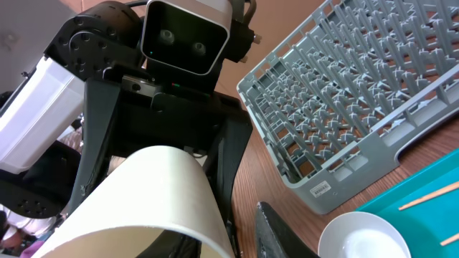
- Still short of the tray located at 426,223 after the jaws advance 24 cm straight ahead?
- no
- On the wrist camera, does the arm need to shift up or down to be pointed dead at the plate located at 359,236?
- down
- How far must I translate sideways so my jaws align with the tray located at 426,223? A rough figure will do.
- right by 28 cm
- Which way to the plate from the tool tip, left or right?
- right
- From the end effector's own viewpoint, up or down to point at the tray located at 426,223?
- down
